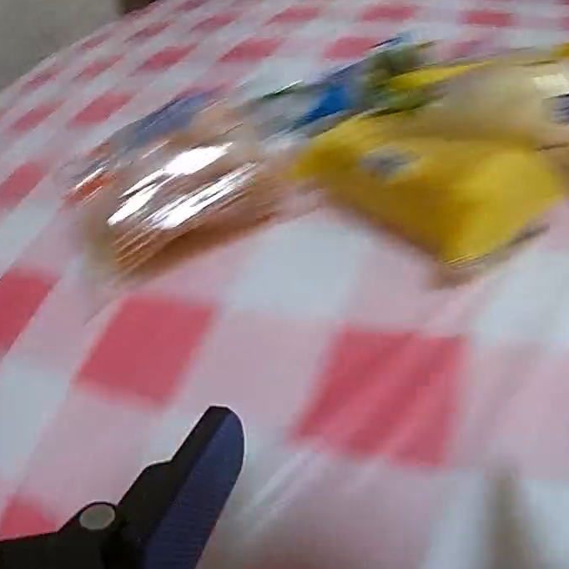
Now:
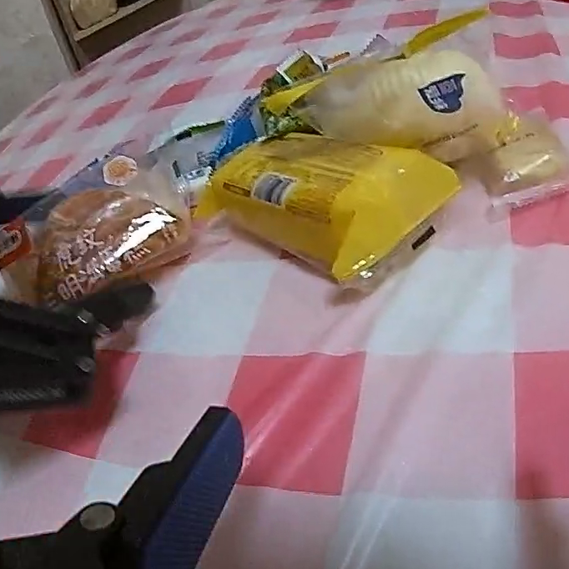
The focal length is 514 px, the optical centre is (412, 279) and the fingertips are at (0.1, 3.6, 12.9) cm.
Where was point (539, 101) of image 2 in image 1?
out of view
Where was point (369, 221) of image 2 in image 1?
[484, 214]
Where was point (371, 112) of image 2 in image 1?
[491, 109]
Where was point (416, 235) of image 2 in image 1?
[521, 234]
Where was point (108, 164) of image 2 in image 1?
[208, 111]
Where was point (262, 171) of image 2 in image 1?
[371, 146]
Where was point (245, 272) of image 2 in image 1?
[338, 241]
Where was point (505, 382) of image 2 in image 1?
out of view
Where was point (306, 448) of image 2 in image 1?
[407, 424]
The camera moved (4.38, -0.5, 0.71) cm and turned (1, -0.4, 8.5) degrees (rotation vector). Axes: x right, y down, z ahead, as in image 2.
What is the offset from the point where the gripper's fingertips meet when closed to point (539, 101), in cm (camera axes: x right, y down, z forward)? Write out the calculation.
In image 1: out of view, so can't triangulate
Depth: about 31.5 cm
Right of the camera: about 8.3 cm
Down from the camera: about -11.7 cm
From the fingertips = (right, down, depth) - fingertips = (8.3, -11.7, 31.5) - (0.1, 3.6, 12.9) = (8.2, -15.3, 18.6) cm
Would the fingertips close on that exact spot? no
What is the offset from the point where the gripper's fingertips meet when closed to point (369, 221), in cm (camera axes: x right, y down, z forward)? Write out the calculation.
In image 1: (484, 214)
Lens distortion: small
Corrected for the turn = (484, 214) rotated by (-1, 0.4, -8.5) degrees = (478, 213)
Shift in x = 478 - 369 = 109 px
Pixels from centre = 478 - 412 = 66 px
Depth = (focal length * move right - pixels from centre * move ahead) / shift = (514 * 4.38 - 66 * 0.71) / 109 = (2251.32 - 46.86) / 109 = 2204.46 / 109 = 20.2 cm
Right of the camera = (x - centre x) * depth / focal length = (369 - 412) * 20.2 / 514 = -1.7 cm
Down from the camera = (y - centre y) * depth / focal length = (221 - 279) * 20.2 / 514 = -2.3 cm
From the fingertips = (right, down, depth) - fingertips = (-1.7, -2.3, 20.2) - (0.1, 3.6, 12.9) = (-1.8, -5.9, 7.3) cm
Would the fingertips close on that exact spot? no
